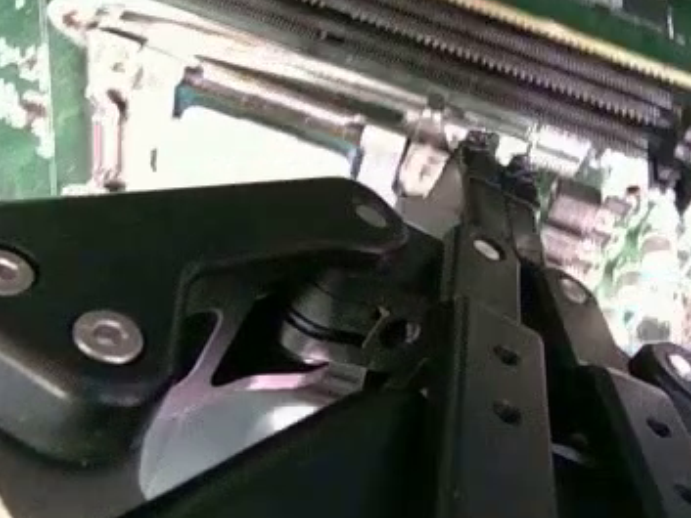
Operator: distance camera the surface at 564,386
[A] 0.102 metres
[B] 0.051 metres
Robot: [A] 0.102 metres
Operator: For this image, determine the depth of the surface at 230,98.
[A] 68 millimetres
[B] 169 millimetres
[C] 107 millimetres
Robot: [B] 169 millimetres
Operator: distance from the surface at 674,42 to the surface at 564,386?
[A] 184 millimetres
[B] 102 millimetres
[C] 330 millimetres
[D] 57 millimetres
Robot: [D] 57 millimetres
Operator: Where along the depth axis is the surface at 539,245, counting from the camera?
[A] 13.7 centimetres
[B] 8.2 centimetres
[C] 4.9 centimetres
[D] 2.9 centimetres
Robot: [A] 13.7 centimetres
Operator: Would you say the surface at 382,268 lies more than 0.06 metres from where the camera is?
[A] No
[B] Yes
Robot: [B] Yes
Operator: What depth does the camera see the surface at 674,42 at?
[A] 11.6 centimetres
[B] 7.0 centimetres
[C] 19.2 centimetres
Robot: [A] 11.6 centimetres
